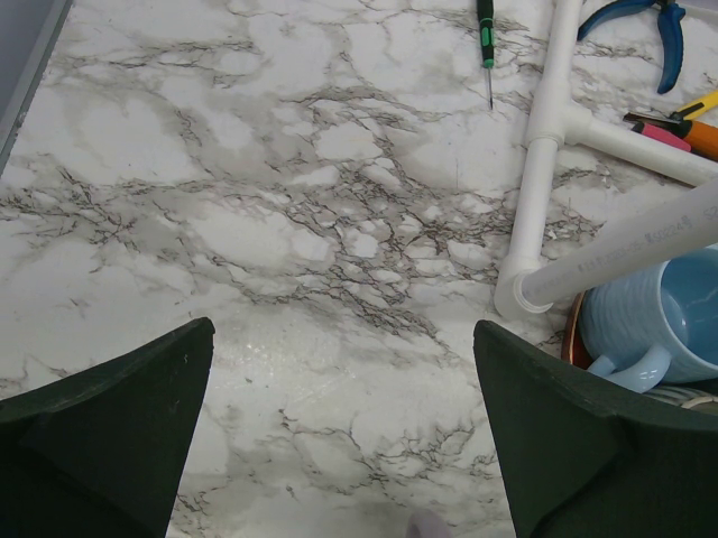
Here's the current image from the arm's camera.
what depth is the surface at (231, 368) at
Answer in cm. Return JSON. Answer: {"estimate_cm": 32.7}
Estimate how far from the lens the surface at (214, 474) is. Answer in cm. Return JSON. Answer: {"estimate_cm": 30.5}
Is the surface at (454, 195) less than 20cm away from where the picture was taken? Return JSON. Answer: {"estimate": false}
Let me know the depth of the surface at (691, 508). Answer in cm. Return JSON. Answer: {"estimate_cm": 5.6}
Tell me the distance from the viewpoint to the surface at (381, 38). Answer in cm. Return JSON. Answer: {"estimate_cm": 43.3}
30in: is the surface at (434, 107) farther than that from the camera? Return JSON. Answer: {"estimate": false}
